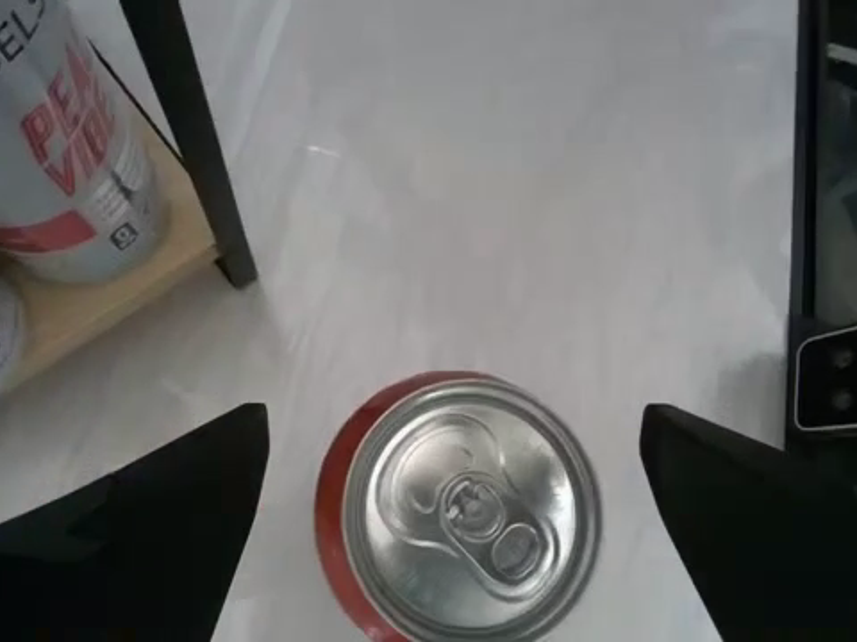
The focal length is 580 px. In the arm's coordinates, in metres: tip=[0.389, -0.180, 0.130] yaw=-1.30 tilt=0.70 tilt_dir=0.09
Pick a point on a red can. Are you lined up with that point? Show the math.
Red can: pixel (463, 509)
Going straight down, the gripper lands at: (442, 434)
Offset right in the picture ≈ 0.004 m
Offset up in the picture ≈ -0.015 m
Picture right, in the arm's axes = (cos(yaw), sin(yaw)) = (cos(-1.30), sin(-1.30)) = (0.267, -0.964)
Picture up, in the arm's axes = (-sin(yaw), cos(yaw)) = (0.964, 0.267)
Move = offset right * picture right + offset up * picture up = 0.004 * (0.267, -0.964) + (-0.015) * (0.964, 0.267) = (-0.013, -0.008) m
New position = tip + move = (0.389, -0.180) + (-0.013, -0.008) = (0.376, -0.188) m
Distance to move = sqrt((-0.013)^2 + (-0.008)^2) = 0.015 m
Lined up (within 0.02 m)? 0.015 < 0.02, so yes
